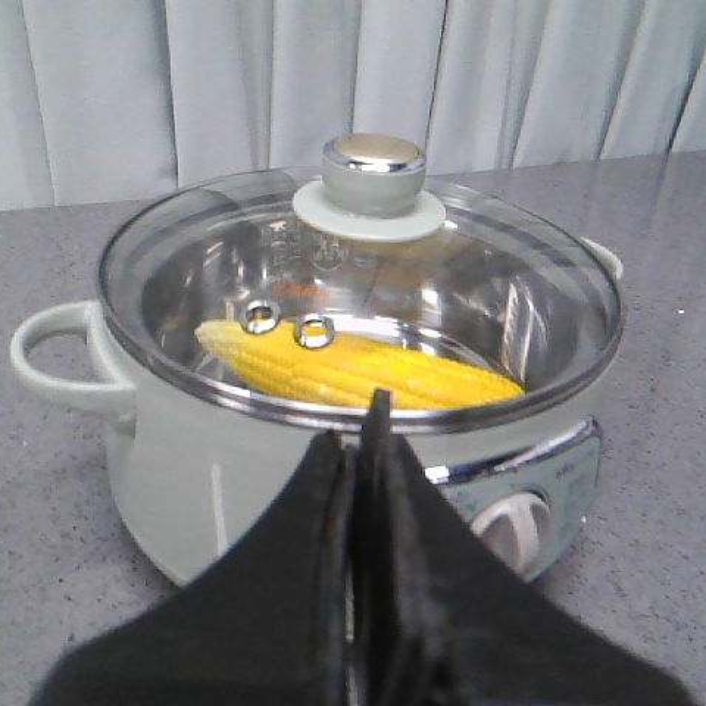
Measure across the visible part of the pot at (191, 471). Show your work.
True size ≈ 24.0 cm
Opposite edges: (12, 363), (615, 355)
Size in the image = √((615 - 12)² + (363 - 355)²) = 603 px
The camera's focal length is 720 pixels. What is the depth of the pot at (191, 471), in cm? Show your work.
Depth = focal length × true size / size in the image = 720 × 24.0 / 603 = 28.7 cm
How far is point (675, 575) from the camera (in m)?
0.37
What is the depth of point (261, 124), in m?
0.75
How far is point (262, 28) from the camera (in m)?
0.70
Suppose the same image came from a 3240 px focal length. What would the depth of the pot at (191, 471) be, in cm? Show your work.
Depth = focal length × true size / size in the image = 3240 × 24.0 / 603 = 129.0 cm
